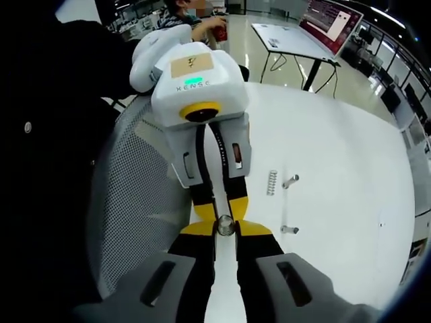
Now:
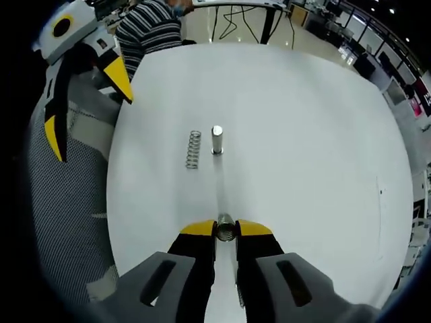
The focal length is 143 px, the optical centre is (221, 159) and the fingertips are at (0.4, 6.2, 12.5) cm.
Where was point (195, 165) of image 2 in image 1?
[273, 194]
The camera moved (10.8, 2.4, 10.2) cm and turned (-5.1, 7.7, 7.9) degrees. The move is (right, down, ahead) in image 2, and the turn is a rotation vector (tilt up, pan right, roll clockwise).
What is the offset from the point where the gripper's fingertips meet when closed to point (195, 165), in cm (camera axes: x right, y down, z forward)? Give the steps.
Same point in image 1: (273, 194)
Lens distortion: too large to triangulate
Depth ~ 18.7 cm
Right of the camera = (x - centre x) * depth / focal length = (195 - 221) * 18.7 / 143 = -3.4 cm
Down from the camera = (y - centre y) * depth / focal length = (165 - 159) * 18.7 / 143 = 0.8 cm
From the fingertips = (right, down, depth) - fingertips = (-3.4, 0.8, 18.7) - (0.4, 6.2, 12.5) = (-3.8, -5.4, 6.2) cm
Is that point where the fingertips would close? no
